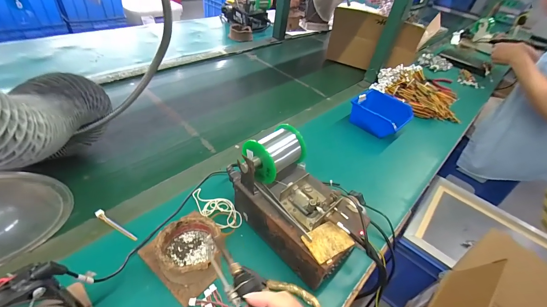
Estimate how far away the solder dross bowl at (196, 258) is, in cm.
35.6
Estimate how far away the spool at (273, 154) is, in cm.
39.6
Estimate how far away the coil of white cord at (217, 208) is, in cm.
43.7
